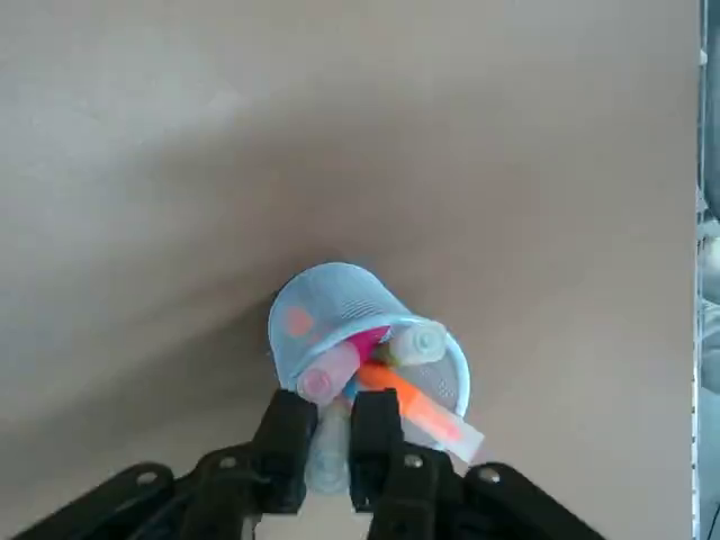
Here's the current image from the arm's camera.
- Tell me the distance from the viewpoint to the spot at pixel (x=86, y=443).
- about 25.6 centimeters
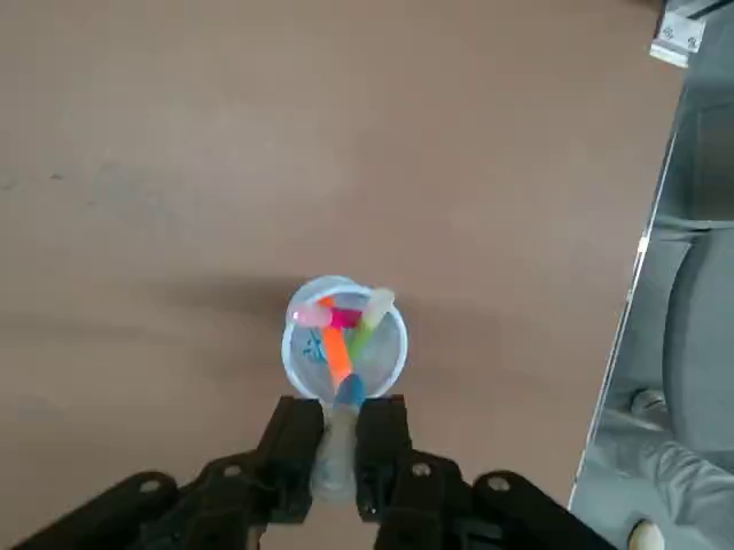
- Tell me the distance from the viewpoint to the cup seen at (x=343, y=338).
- about 33.6 centimeters
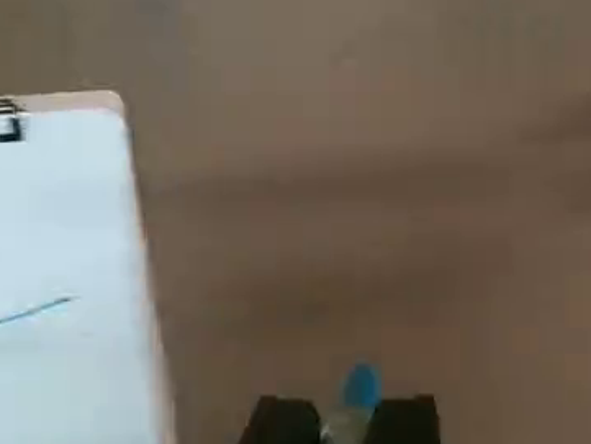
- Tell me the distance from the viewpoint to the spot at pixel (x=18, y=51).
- about 43.8 centimeters
